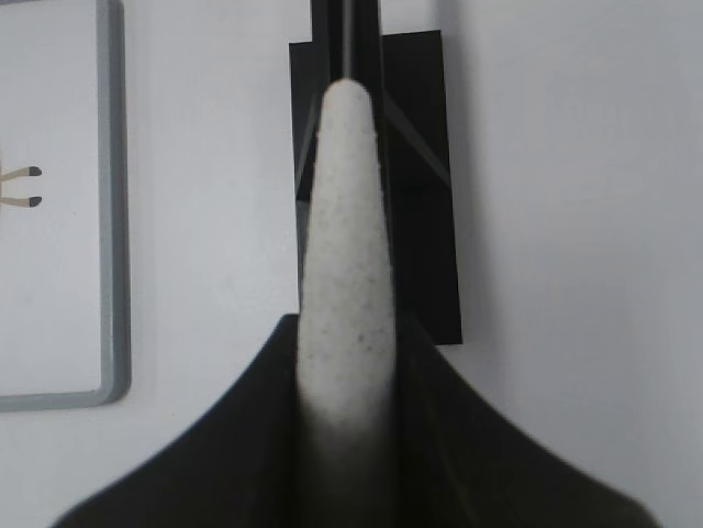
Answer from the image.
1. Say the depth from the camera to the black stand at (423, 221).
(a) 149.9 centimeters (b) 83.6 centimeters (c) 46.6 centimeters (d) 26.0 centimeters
(d) 26.0 centimeters
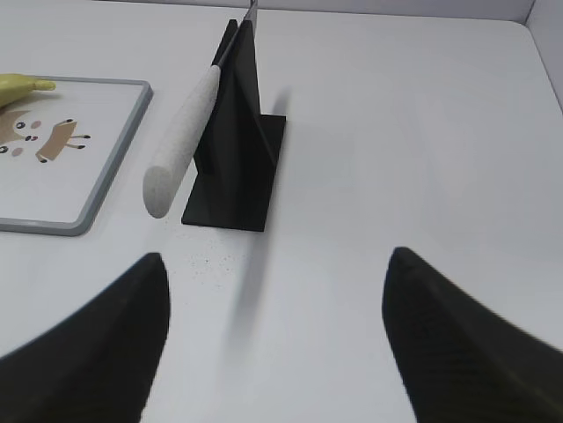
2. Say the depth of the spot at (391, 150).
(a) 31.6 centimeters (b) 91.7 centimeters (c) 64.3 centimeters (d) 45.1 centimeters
(d) 45.1 centimeters
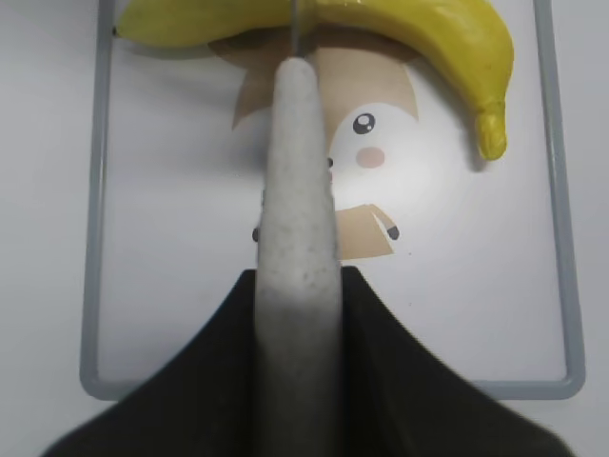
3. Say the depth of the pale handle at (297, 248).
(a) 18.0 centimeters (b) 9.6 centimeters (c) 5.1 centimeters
(b) 9.6 centimeters
